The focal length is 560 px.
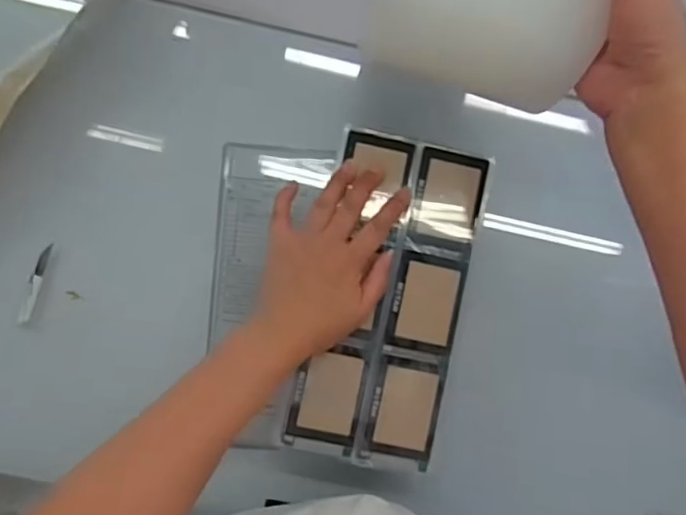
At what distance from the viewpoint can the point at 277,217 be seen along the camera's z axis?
485mm

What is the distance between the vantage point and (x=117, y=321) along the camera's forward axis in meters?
0.581

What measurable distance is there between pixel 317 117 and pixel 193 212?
17.9cm

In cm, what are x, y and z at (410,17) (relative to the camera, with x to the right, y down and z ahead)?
(5.3, -18.8, 44.3)

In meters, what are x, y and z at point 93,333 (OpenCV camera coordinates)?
(-0.257, 0.079, 0.582)

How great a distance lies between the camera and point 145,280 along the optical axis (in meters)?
0.584

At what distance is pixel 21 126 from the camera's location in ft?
1.704

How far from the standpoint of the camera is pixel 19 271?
55.5 cm

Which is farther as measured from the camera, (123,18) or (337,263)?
(123,18)

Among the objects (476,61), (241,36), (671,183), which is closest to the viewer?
(671,183)

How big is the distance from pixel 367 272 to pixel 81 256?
11.80 inches

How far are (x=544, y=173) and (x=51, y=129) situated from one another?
0.536 m

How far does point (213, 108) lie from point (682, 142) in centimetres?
44.7

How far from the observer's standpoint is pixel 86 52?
52.3cm

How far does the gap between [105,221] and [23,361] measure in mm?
166

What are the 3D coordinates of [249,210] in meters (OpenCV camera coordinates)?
(-0.097, -0.049, 0.587)

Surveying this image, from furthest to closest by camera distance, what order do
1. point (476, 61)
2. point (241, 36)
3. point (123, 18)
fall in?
point (241, 36), point (123, 18), point (476, 61)

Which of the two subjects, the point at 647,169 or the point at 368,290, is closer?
the point at 647,169

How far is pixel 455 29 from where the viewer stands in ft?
1.422

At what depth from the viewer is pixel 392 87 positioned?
0.655 metres

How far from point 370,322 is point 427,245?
0.085 meters

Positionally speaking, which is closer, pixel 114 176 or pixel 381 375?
pixel 381 375

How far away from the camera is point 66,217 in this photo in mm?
556
